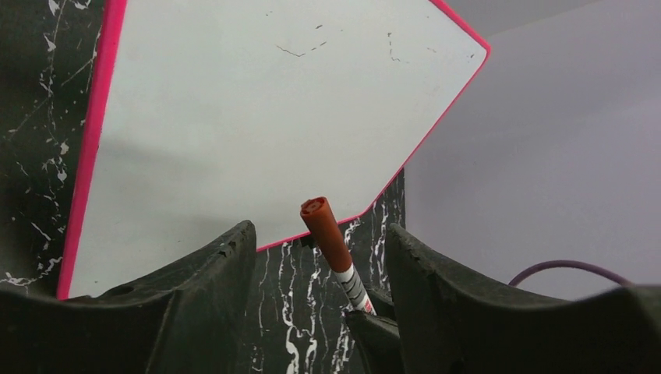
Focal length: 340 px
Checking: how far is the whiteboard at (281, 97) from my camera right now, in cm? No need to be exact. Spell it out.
Twenty-two centimetres
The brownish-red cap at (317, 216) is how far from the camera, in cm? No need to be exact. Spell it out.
Thirteen centimetres
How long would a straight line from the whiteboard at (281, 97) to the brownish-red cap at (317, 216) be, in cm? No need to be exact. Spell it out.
Twelve centimetres
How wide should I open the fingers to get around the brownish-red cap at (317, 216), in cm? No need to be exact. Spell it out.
One centimetre
